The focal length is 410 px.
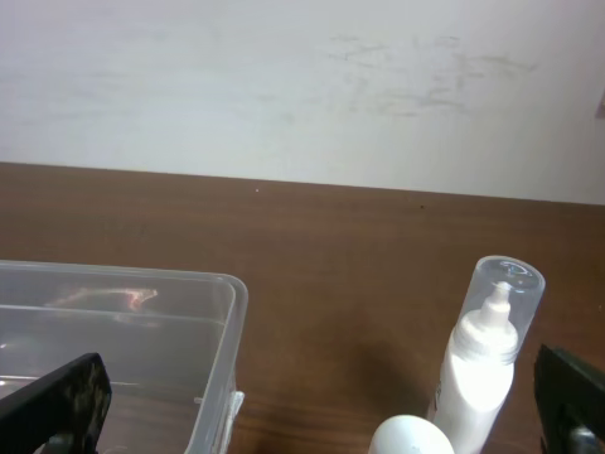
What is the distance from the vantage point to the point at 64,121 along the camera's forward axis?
24.56 inches

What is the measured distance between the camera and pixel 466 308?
7.85 inches

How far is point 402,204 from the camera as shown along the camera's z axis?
57.0 centimetres

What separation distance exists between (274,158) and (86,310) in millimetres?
407

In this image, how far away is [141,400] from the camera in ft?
0.930

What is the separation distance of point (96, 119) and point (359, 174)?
16.07 inches

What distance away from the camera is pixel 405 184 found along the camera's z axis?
2.048 ft

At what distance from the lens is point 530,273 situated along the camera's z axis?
18.3 cm

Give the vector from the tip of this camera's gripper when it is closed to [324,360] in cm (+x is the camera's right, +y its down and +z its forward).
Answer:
(1.7, 7.1, 22.9)

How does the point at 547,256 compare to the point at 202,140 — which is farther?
the point at 202,140

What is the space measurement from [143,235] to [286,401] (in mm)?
284

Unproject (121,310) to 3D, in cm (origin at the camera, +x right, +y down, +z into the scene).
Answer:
(-11.4, 5.3, 25.8)

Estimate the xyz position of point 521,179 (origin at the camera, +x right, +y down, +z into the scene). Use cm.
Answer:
(32.4, -7.0, 60.0)

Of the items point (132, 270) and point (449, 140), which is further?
point (449, 140)

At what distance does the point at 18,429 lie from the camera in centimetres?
6.6

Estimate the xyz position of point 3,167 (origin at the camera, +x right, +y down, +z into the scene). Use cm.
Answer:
(-47.8, -9.6, 65.1)

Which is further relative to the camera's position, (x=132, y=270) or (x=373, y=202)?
(x=373, y=202)

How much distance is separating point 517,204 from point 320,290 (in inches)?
13.90

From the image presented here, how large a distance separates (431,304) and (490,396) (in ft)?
0.656

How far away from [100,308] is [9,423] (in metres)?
0.210

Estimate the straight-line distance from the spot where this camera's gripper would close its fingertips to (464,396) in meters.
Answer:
0.130

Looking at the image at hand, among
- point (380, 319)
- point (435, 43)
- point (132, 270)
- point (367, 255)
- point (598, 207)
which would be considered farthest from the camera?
point (598, 207)

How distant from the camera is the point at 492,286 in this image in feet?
0.604

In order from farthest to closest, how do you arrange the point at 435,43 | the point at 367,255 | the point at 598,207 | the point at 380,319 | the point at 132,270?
1. the point at 598,207
2. the point at 435,43
3. the point at 367,255
4. the point at 380,319
5. the point at 132,270

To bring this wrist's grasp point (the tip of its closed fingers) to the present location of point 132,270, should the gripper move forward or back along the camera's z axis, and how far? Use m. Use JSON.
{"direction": "forward", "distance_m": 0.154}

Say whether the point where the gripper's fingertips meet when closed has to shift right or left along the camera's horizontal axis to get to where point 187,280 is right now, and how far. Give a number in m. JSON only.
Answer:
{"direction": "left", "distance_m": 0.069}

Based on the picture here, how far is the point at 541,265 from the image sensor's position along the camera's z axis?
0.447 meters
